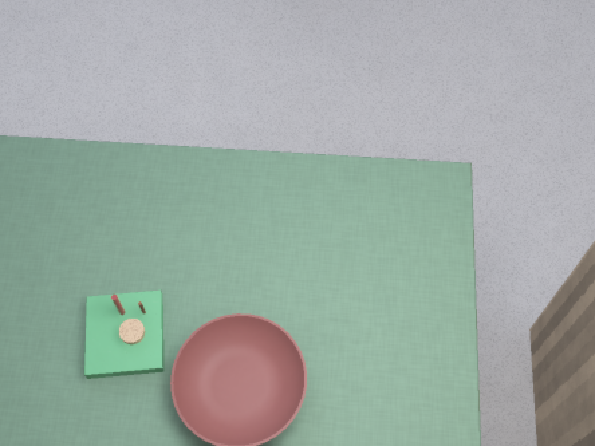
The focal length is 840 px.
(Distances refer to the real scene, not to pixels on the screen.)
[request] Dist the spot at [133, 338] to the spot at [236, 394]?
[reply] 136 mm
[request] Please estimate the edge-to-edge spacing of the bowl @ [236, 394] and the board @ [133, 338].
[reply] 20 mm
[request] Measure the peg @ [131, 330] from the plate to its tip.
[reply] 9 mm
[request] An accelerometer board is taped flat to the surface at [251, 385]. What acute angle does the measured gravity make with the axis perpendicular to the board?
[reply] 0 degrees
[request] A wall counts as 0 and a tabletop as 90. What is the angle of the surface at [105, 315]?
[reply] 90 degrees
